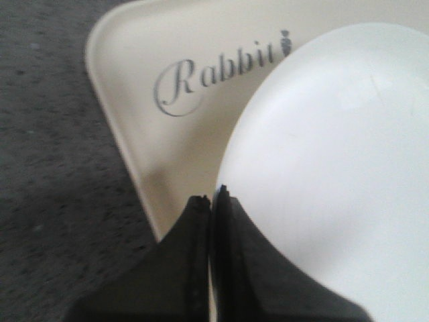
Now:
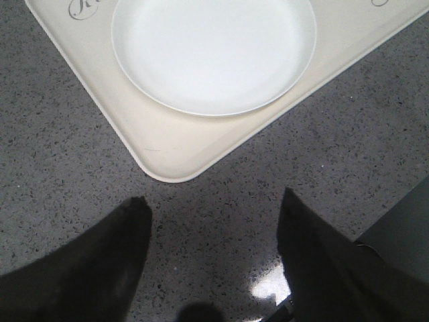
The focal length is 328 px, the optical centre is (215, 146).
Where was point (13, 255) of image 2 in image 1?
out of view
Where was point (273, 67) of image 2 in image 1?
out of view
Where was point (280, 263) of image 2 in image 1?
out of view
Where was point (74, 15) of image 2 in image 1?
[162, 103]
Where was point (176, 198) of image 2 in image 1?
out of view
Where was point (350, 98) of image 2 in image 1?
out of view
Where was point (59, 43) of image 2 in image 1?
[135, 159]
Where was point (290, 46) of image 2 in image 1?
out of view
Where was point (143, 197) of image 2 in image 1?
out of view
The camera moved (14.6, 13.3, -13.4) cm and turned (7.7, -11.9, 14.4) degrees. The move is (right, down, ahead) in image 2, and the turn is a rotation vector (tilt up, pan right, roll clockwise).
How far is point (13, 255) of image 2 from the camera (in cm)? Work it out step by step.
In image 1: out of view, so can't triangulate
Estimated depth: about 24.7 cm
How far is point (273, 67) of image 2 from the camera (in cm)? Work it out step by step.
In image 1: out of view, so can't triangulate
Estimated depth: about 30.4 cm
